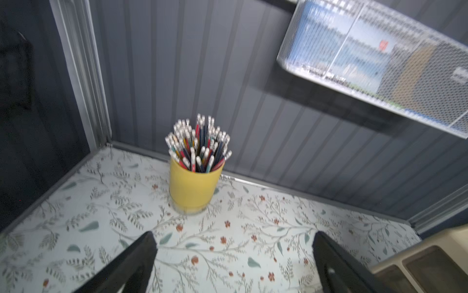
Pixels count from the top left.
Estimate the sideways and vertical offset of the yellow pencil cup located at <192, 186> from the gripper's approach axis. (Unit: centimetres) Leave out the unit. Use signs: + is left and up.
8.2, -12.7
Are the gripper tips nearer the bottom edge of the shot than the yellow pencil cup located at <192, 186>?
yes
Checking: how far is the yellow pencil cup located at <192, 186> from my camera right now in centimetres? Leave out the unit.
32.7
